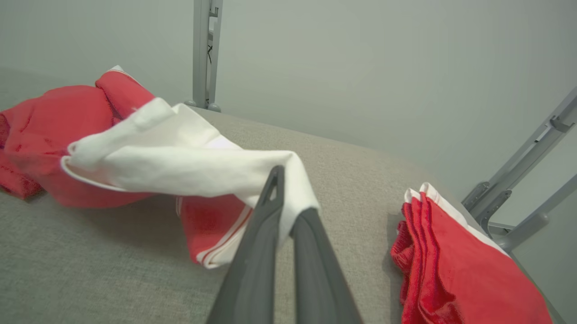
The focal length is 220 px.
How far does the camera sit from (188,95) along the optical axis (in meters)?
0.67

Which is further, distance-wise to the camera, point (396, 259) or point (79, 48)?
point (79, 48)

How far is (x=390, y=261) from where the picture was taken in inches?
8.38

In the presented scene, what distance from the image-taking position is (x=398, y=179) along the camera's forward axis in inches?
13.81

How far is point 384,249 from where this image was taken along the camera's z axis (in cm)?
22.3

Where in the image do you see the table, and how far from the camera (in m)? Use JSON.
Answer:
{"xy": [351, 170], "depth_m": 0.333}

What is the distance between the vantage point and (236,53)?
2.016 feet

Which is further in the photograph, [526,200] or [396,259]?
[526,200]

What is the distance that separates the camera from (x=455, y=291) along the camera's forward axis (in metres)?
0.16

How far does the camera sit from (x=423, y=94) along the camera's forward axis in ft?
2.10

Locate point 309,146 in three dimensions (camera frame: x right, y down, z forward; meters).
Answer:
(0.037, -0.023, 0.367)

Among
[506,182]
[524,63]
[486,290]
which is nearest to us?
[486,290]

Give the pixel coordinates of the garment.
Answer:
(59, 117)

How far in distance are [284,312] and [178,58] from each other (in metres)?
0.68

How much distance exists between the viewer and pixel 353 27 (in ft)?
1.86

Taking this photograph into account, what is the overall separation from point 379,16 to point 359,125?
296mm

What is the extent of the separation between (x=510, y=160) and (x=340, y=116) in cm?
60.0

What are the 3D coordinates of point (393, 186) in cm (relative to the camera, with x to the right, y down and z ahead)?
(15.6, 4.0, 32.5)

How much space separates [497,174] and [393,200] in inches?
29.04
